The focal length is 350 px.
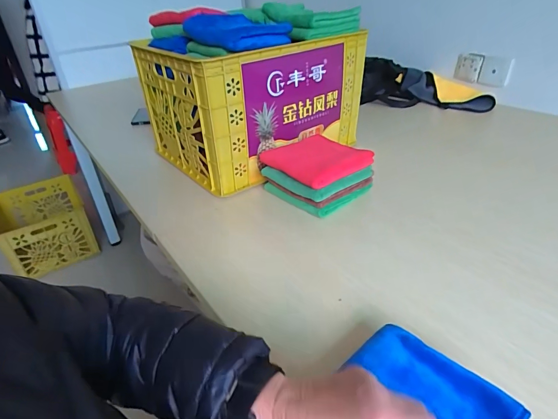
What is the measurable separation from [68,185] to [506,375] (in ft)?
8.133

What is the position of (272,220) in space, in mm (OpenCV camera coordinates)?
(-15, 22, 699)

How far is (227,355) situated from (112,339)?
111 millimetres

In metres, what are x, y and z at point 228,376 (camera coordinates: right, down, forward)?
(-0.042, 0.137, 0.285)

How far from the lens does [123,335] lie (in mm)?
323

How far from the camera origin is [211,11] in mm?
816

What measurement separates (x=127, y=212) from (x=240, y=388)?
2.073 metres

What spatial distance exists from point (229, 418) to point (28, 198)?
98.35 inches

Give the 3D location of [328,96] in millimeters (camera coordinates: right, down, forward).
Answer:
(119, -274, 849)

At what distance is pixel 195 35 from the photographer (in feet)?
2.491

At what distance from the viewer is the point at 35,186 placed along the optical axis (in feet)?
7.237

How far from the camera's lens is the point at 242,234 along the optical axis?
66.6 cm

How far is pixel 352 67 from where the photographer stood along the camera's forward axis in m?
0.889

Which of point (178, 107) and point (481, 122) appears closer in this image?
point (178, 107)

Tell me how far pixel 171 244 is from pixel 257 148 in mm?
278

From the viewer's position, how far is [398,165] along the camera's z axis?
3.526 feet

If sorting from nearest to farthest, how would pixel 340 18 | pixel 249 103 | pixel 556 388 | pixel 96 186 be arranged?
pixel 556 388
pixel 249 103
pixel 340 18
pixel 96 186

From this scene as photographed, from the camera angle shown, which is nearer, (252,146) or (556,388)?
(556,388)

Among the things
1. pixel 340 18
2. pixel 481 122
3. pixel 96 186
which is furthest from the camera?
pixel 96 186

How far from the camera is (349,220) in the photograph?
69.5cm

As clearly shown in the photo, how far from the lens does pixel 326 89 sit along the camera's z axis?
2.795 feet

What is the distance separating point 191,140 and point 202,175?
0.283ft

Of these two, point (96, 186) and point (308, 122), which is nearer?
point (308, 122)
